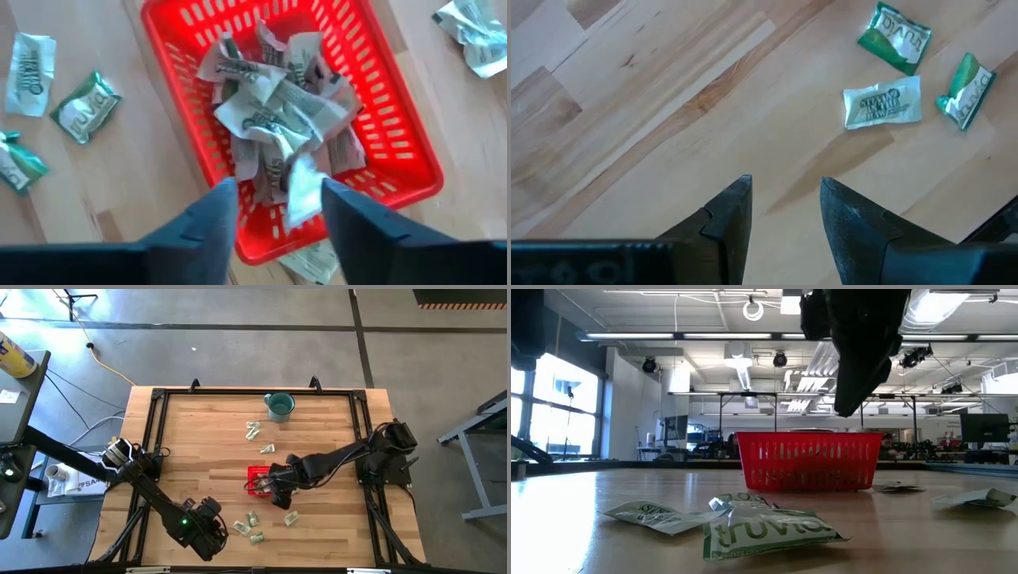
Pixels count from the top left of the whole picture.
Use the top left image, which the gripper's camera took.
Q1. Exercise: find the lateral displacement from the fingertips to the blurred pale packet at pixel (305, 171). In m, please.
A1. right 0.018 m

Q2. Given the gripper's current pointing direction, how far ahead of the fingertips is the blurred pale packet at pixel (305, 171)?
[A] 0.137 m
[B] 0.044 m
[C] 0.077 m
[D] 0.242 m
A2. [B] 0.044 m

